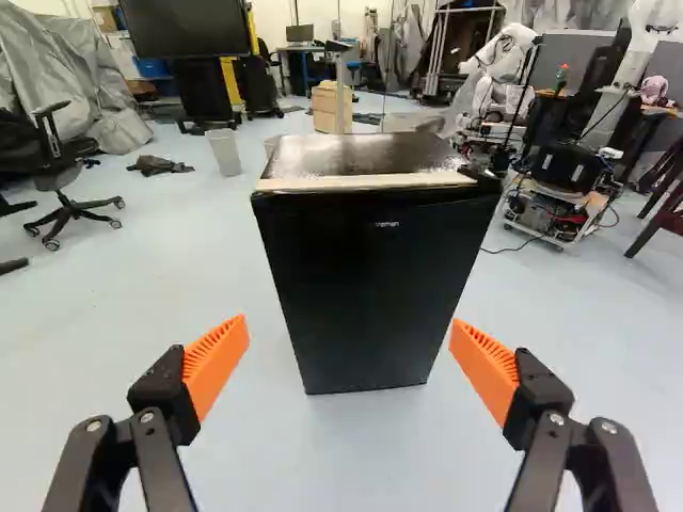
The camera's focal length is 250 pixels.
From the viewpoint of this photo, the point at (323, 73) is 6.28 meters away.
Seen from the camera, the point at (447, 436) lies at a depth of 0.83 meters.
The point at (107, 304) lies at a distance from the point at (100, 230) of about 0.91 meters.
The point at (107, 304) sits 1.27 meters from the camera.
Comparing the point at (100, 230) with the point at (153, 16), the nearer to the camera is the point at (100, 230).
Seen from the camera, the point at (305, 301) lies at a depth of 0.61 meters.
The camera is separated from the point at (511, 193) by 1.70 meters.
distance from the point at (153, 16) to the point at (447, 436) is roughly 4.94 meters
